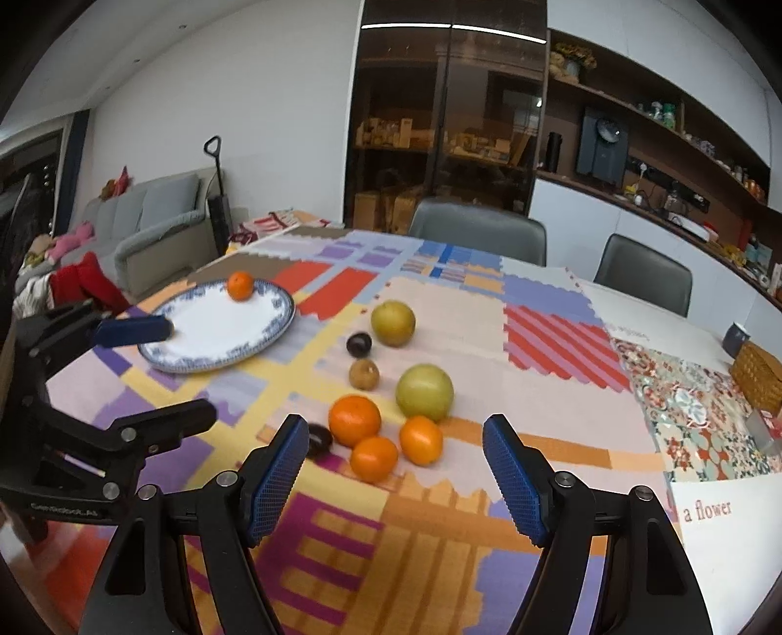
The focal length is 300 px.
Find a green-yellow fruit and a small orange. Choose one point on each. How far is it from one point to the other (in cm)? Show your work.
Green-yellow fruit: pixel (424, 389), depth ≈ 23.1 cm
Small orange: pixel (376, 455), depth ≈ 18.9 cm
Difference in the image plane ≈ 5.2 cm
Depth difference = 23.1 - 18.9 = 4.2 cm
Distance = sqrt(difference in the image plane^2 + depth difference^2) = sqrt(5.2^2 + 4.2^2) = 6.7 cm
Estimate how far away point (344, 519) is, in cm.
17.0
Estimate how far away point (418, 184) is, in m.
1.314
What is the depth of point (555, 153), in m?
1.058
